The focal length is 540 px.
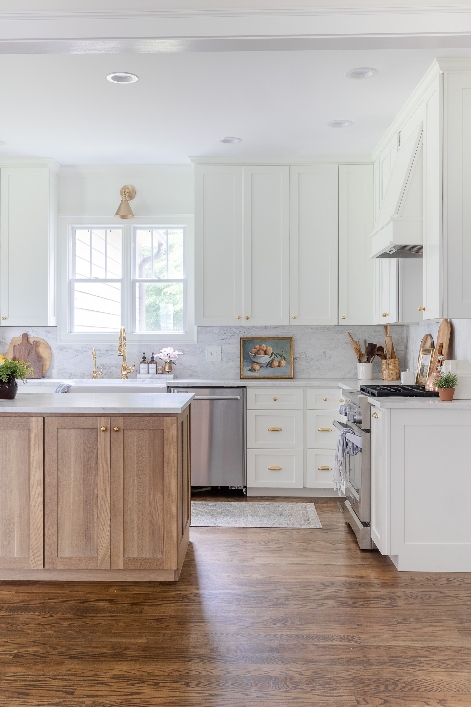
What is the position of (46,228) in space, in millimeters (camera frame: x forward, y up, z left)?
(4836, 1115, 1682)

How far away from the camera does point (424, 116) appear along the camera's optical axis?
3.24m

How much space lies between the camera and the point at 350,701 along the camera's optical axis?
187 cm

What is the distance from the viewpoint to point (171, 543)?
8.91 ft

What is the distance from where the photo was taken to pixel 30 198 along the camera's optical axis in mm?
4824

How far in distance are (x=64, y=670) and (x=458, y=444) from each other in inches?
85.6

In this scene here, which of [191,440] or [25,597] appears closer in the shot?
[25,597]

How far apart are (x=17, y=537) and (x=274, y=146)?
3.40 meters

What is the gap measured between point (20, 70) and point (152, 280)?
226cm

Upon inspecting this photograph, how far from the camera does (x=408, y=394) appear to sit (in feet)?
10.8

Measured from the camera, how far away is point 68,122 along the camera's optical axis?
13.0 feet

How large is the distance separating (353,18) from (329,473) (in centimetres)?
321

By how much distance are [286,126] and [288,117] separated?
0.16 meters

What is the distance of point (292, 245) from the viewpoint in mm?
4637

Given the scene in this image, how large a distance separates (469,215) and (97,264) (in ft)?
11.2

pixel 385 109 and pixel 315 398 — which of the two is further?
pixel 315 398

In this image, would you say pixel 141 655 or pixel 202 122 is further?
pixel 202 122

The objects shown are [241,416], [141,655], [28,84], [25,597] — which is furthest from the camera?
[241,416]

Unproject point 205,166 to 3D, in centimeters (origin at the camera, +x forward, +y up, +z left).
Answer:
(467, 161, 26)

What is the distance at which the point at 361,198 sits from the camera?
4.63 meters

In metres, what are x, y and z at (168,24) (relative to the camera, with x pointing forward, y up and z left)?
(2.44, 1.48, 0.30)

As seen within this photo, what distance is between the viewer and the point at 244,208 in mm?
4648

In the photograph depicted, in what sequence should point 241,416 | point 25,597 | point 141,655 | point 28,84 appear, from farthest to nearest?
point 241,416 → point 28,84 → point 25,597 → point 141,655
